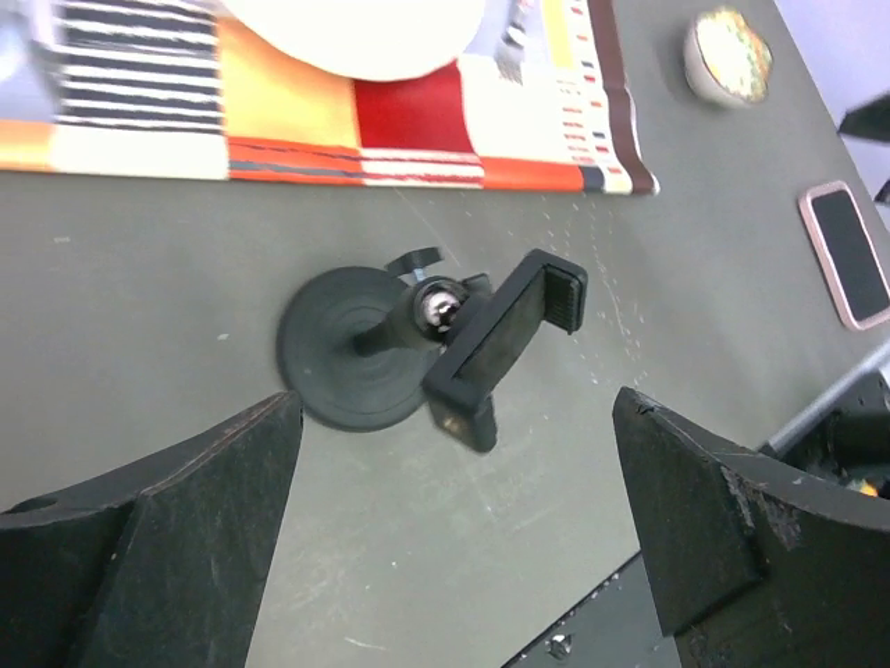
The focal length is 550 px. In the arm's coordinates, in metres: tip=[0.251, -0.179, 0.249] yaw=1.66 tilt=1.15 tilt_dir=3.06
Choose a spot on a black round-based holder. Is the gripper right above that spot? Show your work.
Black round-based holder: at (376, 344)
Where the gripper would land: (333, 445)
Offset right in the picture ~ 0.016 m
Offset up in the picture ~ 0.059 m
Picture right, in the arm's axes = (cos(yaw), sin(yaw)) = (cos(1.66), sin(1.66)) = (-0.089, 0.996)
Picture up, in the arm's axes = (-sin(yaw), cos(yaw)) = (-0.996, -0.089)
Move = offset right * picture right + offset up * picture up = 0.016 * (-0.089, 0.996) + 0.059 * (-0.996, -0.089) = (-0.060, 0.011) m
New position = tip + move = (0.251, -0.179) + (-0.060, 0.011) = (0.191, -0.168) m
Distance to move = sqrt((-0.060)**2 + 0.011**2) = 0.061 m
Lined up (within 0.02 m)? 0.061 >= 0.02, so no
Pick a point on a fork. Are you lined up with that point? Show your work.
Fork: at (511, 48)
Where the gripper would land: (333, 445)
Offset right in the picture ~ 0.128 m
Offset up in the picture ~ 0.336 m
Picture right, in the arm's axes = (cos(yaw), sin(yaw)) = (cos(1.66), sin(1.66)) = (-0.089, 0.996)
Picture up, in the arm's axes = (-sin(yaw), cos(yaw)) = (-0.996, -0.089)
Move = offset right * picture right + offset up * picture up = 0.128 * (-0.089, 0.996) + 0.336 * (-0.996, -0.089) = (-0.346, 0.098) m
New position = tip + move = (0.251, -0.179) + (-0.346, 0.098) = (-0.095, -0.081) m
Distance to move = sqrt((-0.346)**2 + 0.098**2) = 0.360 m
Lined up (within 0.02 m)? 0.360 >= 0.02, so no
